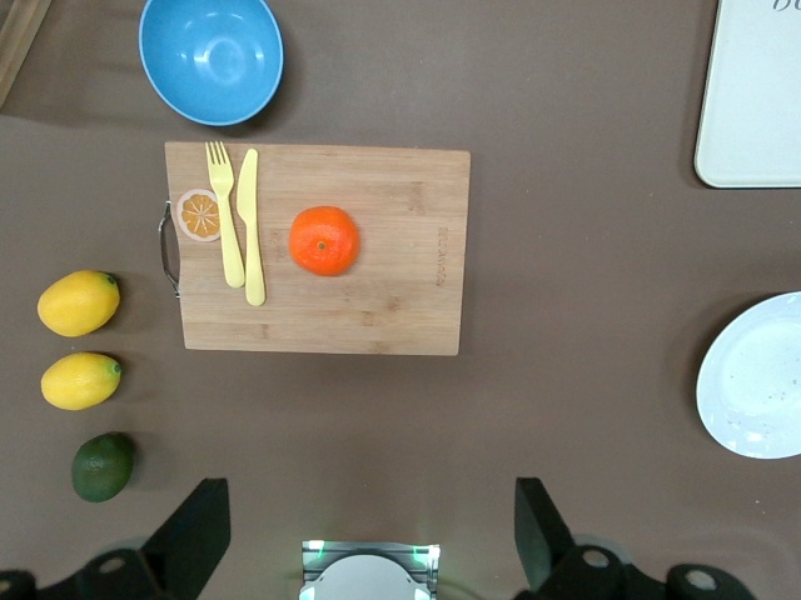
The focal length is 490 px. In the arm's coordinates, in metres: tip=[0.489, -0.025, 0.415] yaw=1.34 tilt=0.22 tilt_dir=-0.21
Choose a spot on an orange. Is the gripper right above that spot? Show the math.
Orange: pixel (323, 234)
Spot straight below the gripper: (392, 250)
Error right in the picture: about -0.068 m
Error up in the picture: about 0.029 m
Picture right, in the arm's axes = (cos(yaw), sin(yaw)) = (cos(1.34), sin(1.34)) = (0.229, 0.973)
Picture up, in the arm's axes = (-sin(yaw), cos(yaw)) = (-0.973, 0.229)
Move = error right * picture right + error up * picture up = -0.068 * (0.229, 0.973) + 0.029 * (-0.973, 0.229) = (-0.044, -0.060) m
Target = tip + move = (0.489, -0.025) + (-0.044, -0.060) = (0.445, -0.085) m
Distance to move = sqrt((-0.044)^2 + (-0.060)^2) = 0.074 m
Lined up (within 0.02 m)? 0.074 >= 0.02, so no
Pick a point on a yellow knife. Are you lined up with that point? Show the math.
Yellow knife: pixel (245, 193)
Spot straight below the gripper: (392, 250)
Error right in the picture: about -0.160 m
Error up in the picture: about 0.067 m
Picture right, in the arm's axes = (cos(yaw), sin(yaw)) = (cos(1.34), sin(1.34)) = (0.229, 0.973)
Picture up, in the arm's axes = (-sin(yaw), cos(yaw)) = (-0.973, 0.229)
Move = error right * picture right + error up * picture up = -0.160 * (0.229, 0.973) + 0.067 * (-0.973, 0.229) = (-0.102, -0.140) m
Target = tip + move = (0.489, -0.025) + (-0.102, -0.140) = (0.387, -0.165) m
Distance to move = sqrt((-0.102)^2 + (-0.140)^2) = 0.173 m
Lined up (within 0.02 m)? 0.173 >= 0.02, so no
